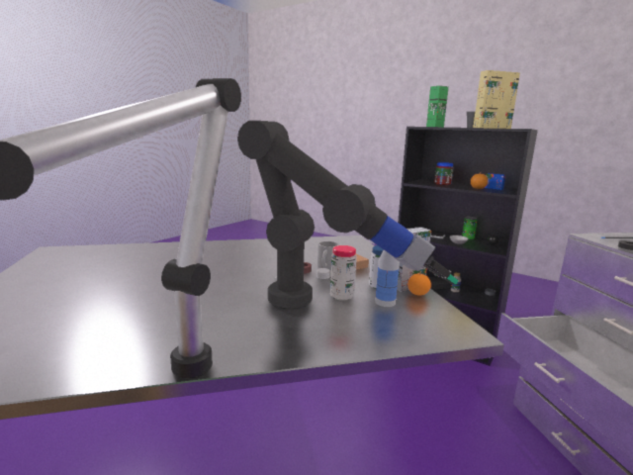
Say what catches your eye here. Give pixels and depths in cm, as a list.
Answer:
- jar (343,272): 95.4 cm
- bottle (387,280): 93.5 cm
- mug (325,253): 114.9 cm

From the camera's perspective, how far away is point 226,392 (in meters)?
1.783

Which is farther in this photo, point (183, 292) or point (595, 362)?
point (595, 362)

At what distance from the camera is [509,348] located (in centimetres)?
155.2

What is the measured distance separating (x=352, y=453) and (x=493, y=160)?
5.311ft

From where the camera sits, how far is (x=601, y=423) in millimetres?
1155

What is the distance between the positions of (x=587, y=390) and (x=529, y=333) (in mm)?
273

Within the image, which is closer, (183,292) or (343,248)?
(183,292)

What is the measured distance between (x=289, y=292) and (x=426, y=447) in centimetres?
102.6

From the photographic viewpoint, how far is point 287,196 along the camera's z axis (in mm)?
887

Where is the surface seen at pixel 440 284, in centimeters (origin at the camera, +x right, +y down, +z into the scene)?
(72.4, 27.4, 223.4)

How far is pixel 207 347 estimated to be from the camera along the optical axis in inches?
27.10

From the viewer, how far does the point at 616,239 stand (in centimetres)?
149.9

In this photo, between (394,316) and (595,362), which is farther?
(595,362)

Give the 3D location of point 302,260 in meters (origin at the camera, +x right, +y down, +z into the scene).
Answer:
(-0.035, 0.057, 0.932)

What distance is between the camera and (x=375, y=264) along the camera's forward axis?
1039mm

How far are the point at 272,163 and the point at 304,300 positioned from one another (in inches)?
13.09

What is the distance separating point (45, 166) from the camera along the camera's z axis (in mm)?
395
